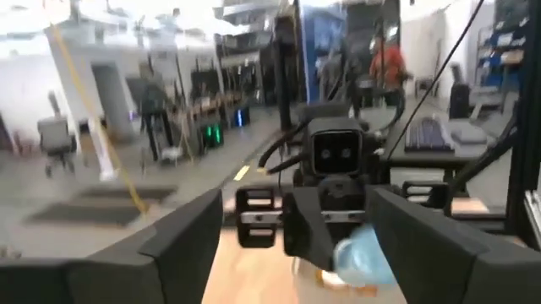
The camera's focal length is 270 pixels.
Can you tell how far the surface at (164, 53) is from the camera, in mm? ~4763mm
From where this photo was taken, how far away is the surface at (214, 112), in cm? ~512.7cm
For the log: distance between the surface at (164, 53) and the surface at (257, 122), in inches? ~81.8in
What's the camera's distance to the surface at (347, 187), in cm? ~24.9cm
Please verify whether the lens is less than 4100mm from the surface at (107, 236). yes
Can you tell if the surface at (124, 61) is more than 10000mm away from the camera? no
